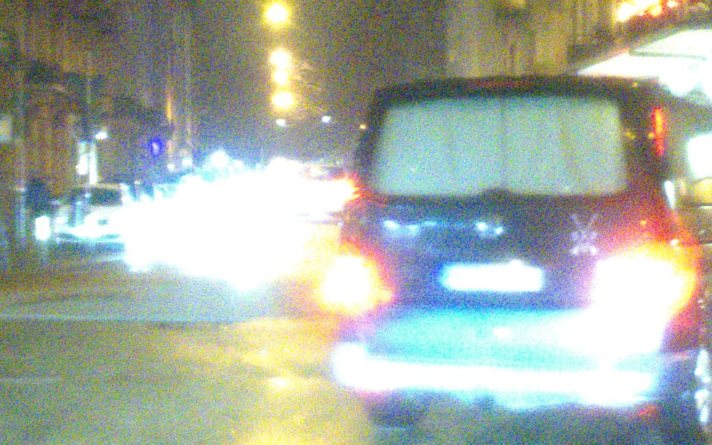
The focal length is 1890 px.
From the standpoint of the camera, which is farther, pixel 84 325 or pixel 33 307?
pixel 33 307

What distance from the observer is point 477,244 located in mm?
9320

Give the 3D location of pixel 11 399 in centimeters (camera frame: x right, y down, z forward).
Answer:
(-218, 112, 1194)

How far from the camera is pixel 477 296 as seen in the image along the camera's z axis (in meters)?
9.33

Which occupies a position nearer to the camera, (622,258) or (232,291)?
(622,258)

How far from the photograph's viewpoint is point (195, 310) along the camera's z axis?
18416mm

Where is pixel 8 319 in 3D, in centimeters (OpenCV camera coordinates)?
(-343, 95, 1860)

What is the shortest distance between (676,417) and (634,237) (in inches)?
35.9

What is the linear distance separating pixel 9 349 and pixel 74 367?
4.81ft

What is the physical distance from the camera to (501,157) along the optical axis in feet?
31.0

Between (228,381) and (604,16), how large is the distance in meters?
37.6

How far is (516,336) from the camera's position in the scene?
929 centimetres

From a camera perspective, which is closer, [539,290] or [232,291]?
[539,290]

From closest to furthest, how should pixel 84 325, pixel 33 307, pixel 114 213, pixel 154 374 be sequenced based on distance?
pixel 154 374
pixel 84 325
pixel 33 307
pixel 114 213

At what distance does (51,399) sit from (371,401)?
310cm

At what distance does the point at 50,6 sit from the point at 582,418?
53768 millimetres

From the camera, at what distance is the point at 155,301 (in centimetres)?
1968

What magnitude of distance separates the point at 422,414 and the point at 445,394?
0.57 ft

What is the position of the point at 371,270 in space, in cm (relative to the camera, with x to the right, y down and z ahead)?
(8, 24, 949)

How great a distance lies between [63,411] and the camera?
11477 mm

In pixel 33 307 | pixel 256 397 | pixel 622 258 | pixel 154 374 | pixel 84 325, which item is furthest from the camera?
pixel 33 307

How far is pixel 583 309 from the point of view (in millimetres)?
9235

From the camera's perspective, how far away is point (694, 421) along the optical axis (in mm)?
9573
